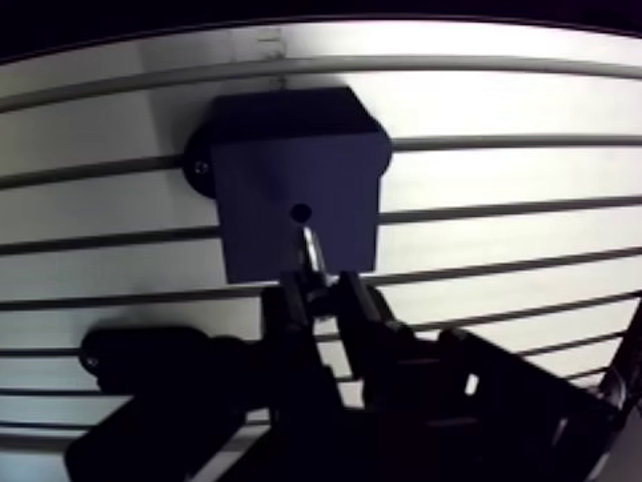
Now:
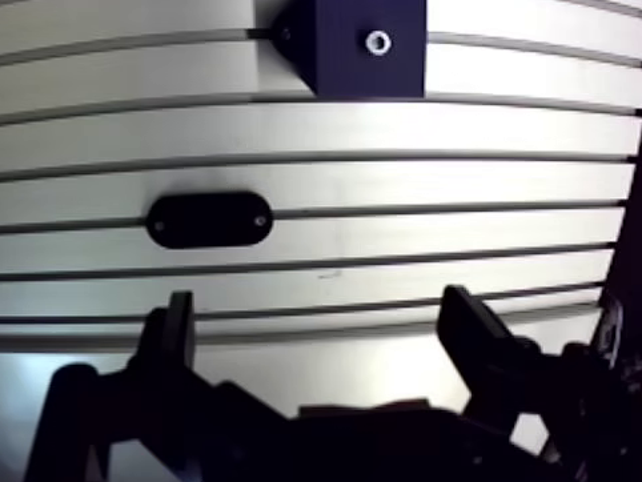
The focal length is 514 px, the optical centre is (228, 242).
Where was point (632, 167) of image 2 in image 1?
out of view
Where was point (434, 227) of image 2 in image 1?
hidden
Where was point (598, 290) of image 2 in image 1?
[600, 374]
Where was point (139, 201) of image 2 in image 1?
[71, 334]
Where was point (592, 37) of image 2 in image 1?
[623, 119]
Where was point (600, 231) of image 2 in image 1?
[607, 322]
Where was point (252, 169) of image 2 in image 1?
[185, 305]
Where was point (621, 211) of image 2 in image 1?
[634, 300]
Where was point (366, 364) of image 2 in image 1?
hidden
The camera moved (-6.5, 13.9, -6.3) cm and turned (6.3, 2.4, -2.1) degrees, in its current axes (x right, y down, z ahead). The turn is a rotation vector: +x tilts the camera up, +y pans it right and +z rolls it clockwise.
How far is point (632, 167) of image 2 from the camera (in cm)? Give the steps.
Same point in image 1: out of view, so can't triangulate
Depth by eye ≈ 40.3 cm
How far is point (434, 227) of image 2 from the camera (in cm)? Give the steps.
Same point in image 1: hidden, so can't triangulate
Depth by eye ≈ 43.4 cm
